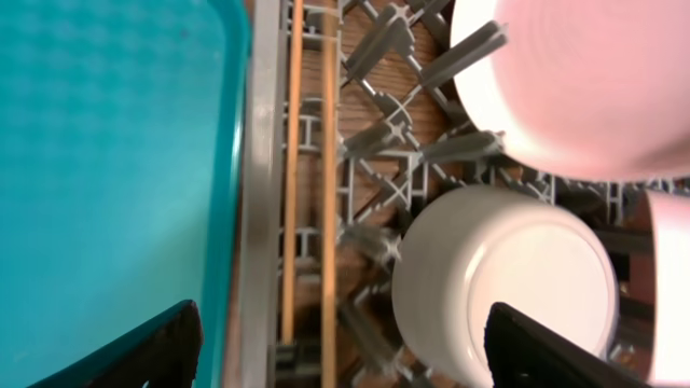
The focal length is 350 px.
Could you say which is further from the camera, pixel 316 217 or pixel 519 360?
pixel 316 217

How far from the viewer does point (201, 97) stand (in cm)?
21.8

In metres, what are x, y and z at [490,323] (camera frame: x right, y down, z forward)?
(0.040, 0.035, 0.094)

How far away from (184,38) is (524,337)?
0.767 ft

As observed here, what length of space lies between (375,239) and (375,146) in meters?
0.048

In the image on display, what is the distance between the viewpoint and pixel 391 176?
0.231 m

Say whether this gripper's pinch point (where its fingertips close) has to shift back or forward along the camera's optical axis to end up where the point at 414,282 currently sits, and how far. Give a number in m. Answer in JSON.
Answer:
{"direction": "forward", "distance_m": 0.085}

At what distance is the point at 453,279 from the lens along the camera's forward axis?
6.25 inches

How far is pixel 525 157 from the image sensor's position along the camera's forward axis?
178 millimetres

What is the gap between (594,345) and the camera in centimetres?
17.3

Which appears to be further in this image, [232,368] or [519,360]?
[232,368]

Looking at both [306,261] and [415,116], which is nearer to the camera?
[306,261]

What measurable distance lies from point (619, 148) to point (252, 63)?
16.5cm

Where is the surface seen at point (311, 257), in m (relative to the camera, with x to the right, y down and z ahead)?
(-0.019, 0.040, 0.220)

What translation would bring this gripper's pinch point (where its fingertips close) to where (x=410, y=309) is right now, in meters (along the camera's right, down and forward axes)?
(0.036, 0.026, 0.087)

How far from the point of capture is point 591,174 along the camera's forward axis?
0.156m

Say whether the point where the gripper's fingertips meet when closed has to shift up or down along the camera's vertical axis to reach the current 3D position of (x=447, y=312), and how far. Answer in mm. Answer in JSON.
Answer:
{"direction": "down", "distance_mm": 20}

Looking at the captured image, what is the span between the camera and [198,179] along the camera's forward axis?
21.8cm

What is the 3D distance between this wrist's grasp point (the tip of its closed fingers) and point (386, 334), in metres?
0.159

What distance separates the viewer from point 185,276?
217 mm

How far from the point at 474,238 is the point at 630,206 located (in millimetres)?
183

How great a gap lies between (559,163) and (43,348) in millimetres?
300

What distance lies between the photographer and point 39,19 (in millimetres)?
200

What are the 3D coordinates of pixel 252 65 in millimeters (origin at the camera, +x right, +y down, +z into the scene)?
(-34, -48, 132)
